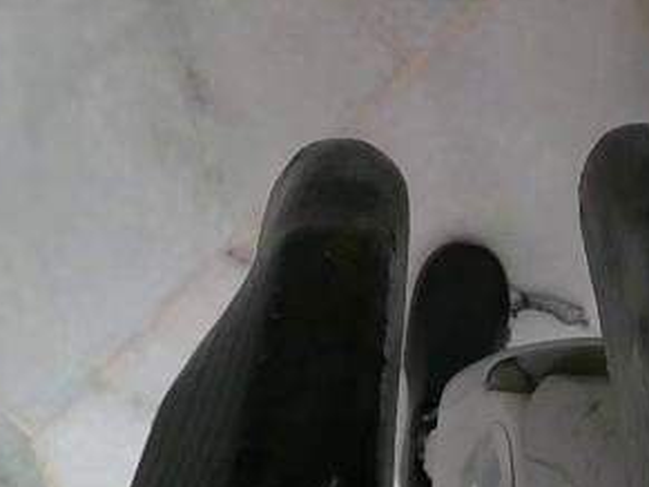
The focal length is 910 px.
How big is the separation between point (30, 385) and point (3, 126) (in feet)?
0.59

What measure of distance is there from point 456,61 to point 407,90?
0.04 meters

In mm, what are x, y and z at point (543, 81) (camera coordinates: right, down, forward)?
(155, -114, 629)

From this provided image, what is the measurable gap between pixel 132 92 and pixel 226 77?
2.60 inches

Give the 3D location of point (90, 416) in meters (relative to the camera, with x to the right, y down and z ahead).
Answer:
(-0.160, 0.118, 0.676)

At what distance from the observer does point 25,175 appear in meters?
0.66

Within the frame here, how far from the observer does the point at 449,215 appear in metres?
0.64

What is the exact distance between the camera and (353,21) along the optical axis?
634 mm

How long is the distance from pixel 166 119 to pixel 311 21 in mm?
122

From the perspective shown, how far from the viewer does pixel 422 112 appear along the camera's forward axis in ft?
2.09

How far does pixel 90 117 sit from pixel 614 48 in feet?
1.22

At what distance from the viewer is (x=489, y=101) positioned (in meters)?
0.63

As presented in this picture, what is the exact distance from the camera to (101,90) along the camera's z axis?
2.141 ft

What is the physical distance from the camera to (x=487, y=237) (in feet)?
2.11

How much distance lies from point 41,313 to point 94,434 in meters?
0.09

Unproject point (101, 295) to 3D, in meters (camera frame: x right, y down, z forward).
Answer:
(-0.153, 0.034, 0.667)

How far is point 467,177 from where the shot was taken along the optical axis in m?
0.64

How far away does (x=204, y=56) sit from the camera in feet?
2.12
